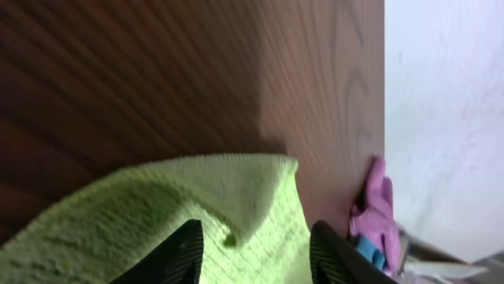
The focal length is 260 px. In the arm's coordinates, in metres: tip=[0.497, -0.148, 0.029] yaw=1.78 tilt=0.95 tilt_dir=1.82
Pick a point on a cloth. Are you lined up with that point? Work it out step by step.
Cloth: pixel (373, 223)
Where the gripper would land if it went straight down: (192, 201)
Offset right in the image ~ 0.320 m
Offset up in the image ~ -0.218 m
Image right, in the arm's axes = (cos(yaw), sin(yaw)) = (cos(1.78), sin(1.78)) = (-0.208, 0.978)
Image up, in the arm's axes = (-sin(yaw), cos(yaw)) = (-0.978, -0.208)
Move = offset right * image right + offset up * image up = 0.320 * (-0.208, 0.978) + (-0.218) * (-0.978, -0.208) = (0.147, 0.358) m
Target = tip + move = (0.497, -0.148) + (0.147, 0.358) = (0.644, 0.210) m
Length of the move = sqrt(0.147**2 + 0.358**2) = 0.387 m
Lined up (within 0.02 m)? 0.387 >= 0.02, so no
